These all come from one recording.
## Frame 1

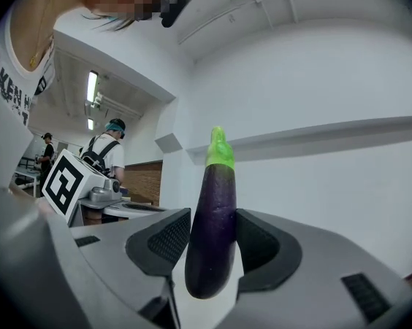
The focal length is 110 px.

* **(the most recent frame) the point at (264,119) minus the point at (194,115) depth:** -0.544 m
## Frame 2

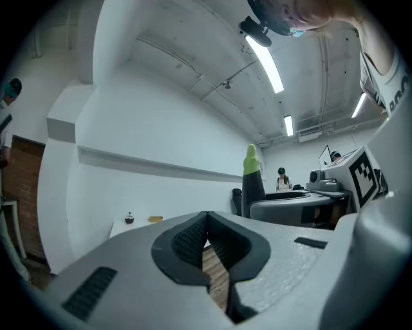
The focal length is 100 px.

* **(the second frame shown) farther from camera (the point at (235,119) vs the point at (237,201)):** The point at (235,119)
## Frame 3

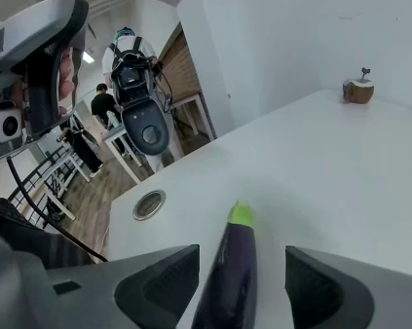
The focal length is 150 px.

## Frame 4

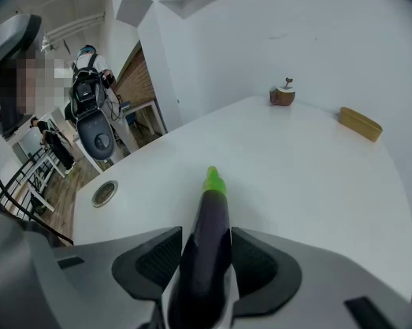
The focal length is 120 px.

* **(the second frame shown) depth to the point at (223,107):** 2.439 m
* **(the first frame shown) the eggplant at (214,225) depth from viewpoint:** 0.095 m
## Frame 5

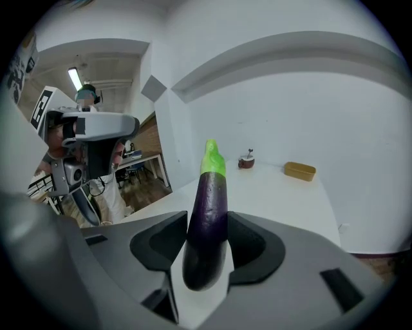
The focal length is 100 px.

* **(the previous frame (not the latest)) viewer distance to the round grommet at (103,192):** 0.197 m
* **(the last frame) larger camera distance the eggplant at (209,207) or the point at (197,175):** The point at (197,175)
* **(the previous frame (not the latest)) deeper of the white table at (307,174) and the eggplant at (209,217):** The white table
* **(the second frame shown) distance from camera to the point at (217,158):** 2.068 m
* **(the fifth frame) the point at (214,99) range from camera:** 0.739 m
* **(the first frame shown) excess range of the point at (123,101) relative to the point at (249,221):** 2.778 m
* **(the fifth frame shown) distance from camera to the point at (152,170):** 2.708 m
